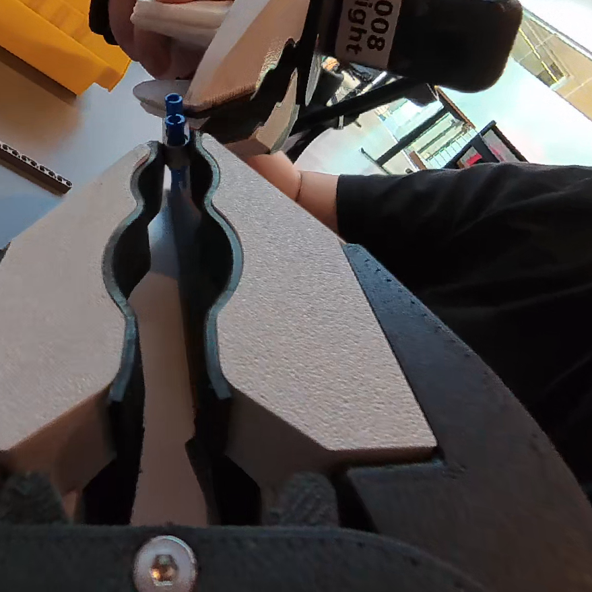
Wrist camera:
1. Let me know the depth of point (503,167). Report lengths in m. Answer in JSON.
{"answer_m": 0.471}
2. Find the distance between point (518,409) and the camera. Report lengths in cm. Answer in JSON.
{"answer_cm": 8.0}
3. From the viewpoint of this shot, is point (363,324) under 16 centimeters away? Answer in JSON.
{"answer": true}
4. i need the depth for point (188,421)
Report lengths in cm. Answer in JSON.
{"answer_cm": 38.1}
